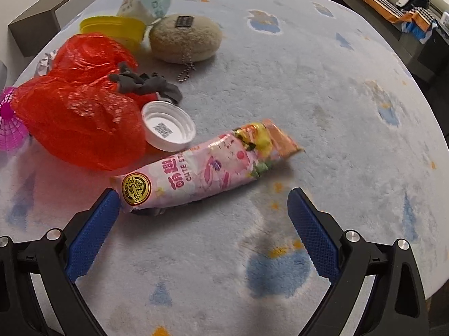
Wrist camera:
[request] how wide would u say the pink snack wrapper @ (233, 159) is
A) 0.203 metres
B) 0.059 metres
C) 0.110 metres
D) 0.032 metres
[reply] D) 0.032 metres
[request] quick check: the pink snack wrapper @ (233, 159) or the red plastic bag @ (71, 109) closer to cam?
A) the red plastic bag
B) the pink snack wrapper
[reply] A) the red plastic bag
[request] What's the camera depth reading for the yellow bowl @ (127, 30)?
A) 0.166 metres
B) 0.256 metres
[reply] A) 0.166 metres
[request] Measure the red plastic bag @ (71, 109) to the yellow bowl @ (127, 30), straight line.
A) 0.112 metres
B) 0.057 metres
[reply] A) 0.112 metres
